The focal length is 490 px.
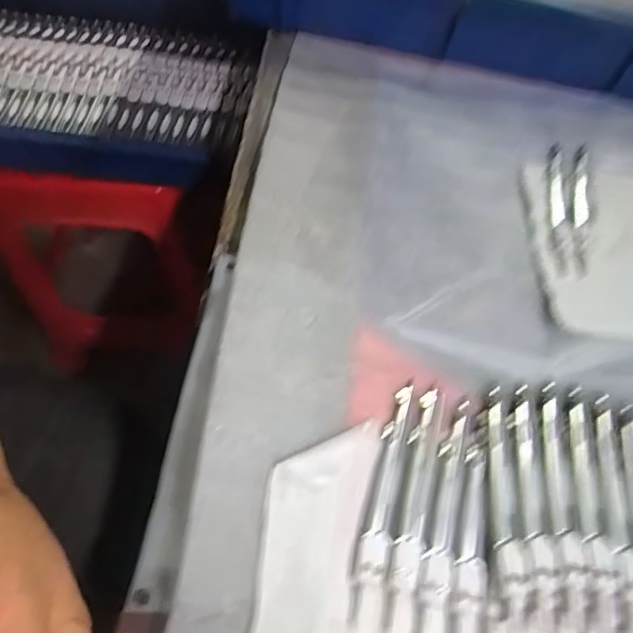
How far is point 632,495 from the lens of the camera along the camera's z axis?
269mm

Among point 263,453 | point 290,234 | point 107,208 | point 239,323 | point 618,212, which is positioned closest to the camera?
point 263,453

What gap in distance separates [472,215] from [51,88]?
532mm

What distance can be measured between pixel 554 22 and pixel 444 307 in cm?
26.4

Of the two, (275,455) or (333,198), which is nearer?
(275,455)

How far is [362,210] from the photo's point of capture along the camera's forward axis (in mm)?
355

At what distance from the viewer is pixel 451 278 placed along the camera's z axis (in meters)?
0.34

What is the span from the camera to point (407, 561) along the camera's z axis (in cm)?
24.6

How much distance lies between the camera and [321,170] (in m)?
0.37

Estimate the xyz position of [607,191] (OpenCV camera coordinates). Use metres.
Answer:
(0.229, -0.099, 0.383)

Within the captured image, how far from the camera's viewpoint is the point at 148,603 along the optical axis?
0.752 ft

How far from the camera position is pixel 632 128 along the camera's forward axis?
419 millimetres

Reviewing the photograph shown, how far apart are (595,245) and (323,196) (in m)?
0.20

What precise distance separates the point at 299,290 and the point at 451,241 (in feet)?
0.39

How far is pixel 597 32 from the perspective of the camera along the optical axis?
0.39 metres

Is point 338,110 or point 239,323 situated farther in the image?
point 338,110

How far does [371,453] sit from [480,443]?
0.214ft

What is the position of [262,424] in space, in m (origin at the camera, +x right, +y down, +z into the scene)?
(-0.029, 0.057, 0.257)

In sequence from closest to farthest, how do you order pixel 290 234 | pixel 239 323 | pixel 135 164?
1. pixel 239 323
2. pixel 290 234
3. pixel 135 164

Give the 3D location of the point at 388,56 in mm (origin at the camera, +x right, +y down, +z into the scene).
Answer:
(65, -236, 442)

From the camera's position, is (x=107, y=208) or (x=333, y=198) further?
(x=107, y=208)

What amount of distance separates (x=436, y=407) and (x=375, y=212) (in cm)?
14.9

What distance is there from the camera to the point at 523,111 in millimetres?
427
